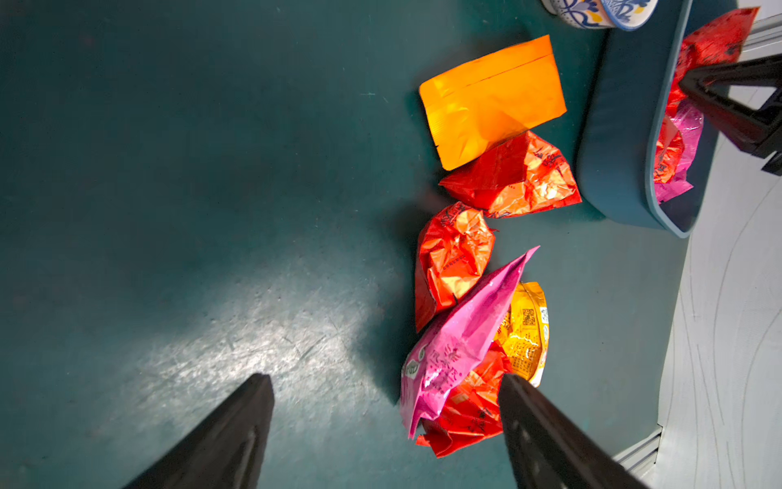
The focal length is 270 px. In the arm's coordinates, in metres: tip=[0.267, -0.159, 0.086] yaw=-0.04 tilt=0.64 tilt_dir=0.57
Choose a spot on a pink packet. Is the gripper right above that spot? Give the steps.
Pink packet: pixel (452, 347)
Where the gripper would land: (320, 315)
Error right in the image ≈ 0.066 m
Error up in the image ≈ -0.018 m
Image right, in the arm's axes = (cos(yaw), sin(yaw)) = (cos(-0.04), sin(-0.04)) = (0.999, -0.040)
Image up, in the arm's axes = (-sin(yaw), cos(yaw)) = (0.040, 0.999)
Move = error right × image right + error up × image up = 0.066 × (0.999, -0.040) + (-0.018) × (0.040, 0.999) = (0.065, -0.021) m
Goal = tip + move = (0.267, -0.159) + (0.065, -0.021) = (0.332, -0.180) m
Length of the move = √(0.065² + (-0.021)²) = 0.068 m
Lined up (within 0.02 m)? 0.068 ≥ 0.02, so no
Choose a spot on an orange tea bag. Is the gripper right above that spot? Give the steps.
Orange tea bag: pixel (498, 95)
Where the gripper would land: (320, 315)
Error right in the image ≈ 0.118 m
Error up in the image ≈ 0.128 m
Image right, in the arm's axes = (cos(yaw), sin(yaw)) = (cos(-0.04), sin(-0.04)) = (0.999, -0.040)
Image up, in the arm's axes = (-sin(yaw), cos(yaw)) = (0.040, 0.999)
Move = error right × image right + error up × image up = 0.118 × (0.999, -0.040) + 0.128 × (0.040, 0.999) = (0.123, 0.123) m
Goal = tip + move = (0.267, -0.159) + (0.123, 0.123) = (0.390, -0.036) m
Length of the move = √(0.123² + 0.123²) = 0.174 m
Lined up (within 0.02 m)? 0.174 ≥ 0.02, so no
